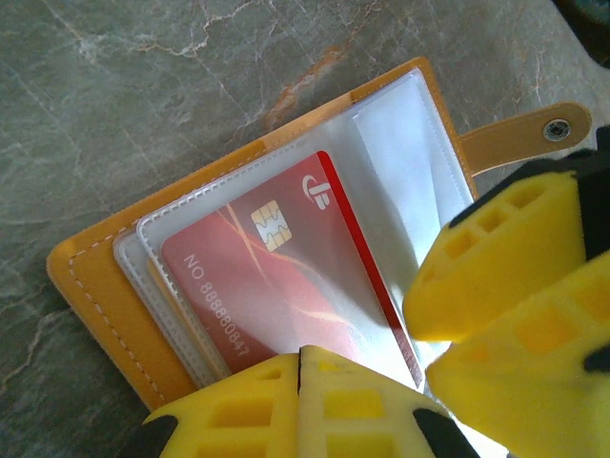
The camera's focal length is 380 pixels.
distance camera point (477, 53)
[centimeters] about 21.4cm
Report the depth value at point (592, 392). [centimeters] about 6.4cm
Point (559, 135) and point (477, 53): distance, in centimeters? about 9.3cm
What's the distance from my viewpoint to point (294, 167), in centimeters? about 9.9cm
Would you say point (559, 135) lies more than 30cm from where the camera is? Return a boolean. false
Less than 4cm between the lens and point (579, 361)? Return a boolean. false
